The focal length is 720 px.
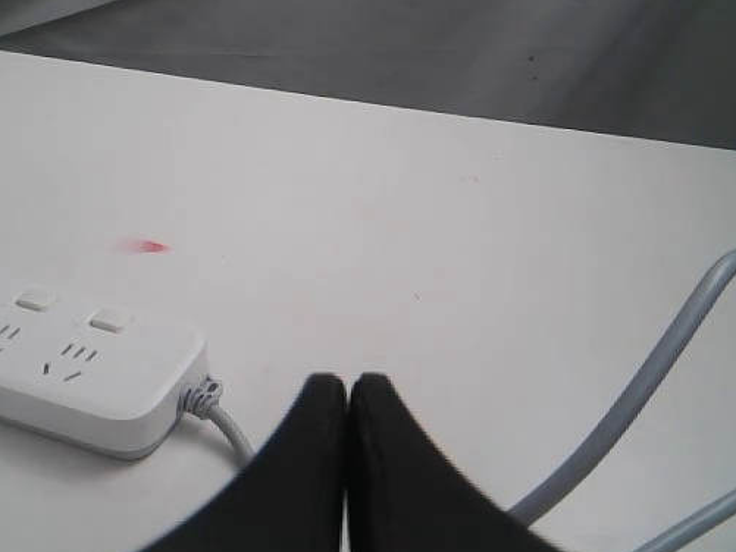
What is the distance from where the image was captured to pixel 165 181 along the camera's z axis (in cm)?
53.1

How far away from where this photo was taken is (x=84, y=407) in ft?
1.027

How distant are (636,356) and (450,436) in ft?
0.437

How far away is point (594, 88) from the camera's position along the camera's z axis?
122.3 centimetres

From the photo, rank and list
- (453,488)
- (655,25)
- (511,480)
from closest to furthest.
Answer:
1. (453,488)
2. (511,480)
3. (655,25)

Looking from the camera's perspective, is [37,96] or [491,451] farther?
[37,96]

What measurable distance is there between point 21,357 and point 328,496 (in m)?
0.294

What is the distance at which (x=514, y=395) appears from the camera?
0.386 meters

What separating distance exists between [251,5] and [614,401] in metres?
0.999

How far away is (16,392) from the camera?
0.320 meters

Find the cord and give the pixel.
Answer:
(664, 356)

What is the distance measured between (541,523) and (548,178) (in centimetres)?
33.2

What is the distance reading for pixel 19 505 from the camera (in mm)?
303

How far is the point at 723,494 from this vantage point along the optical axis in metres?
0.349

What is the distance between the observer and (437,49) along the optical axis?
1201 mm

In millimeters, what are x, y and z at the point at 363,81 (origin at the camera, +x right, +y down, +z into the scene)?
(-8, -335, 1238)

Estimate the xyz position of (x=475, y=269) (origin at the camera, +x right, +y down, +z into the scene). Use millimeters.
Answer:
(70, -4, 475)

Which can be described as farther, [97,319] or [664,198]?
[664,198]
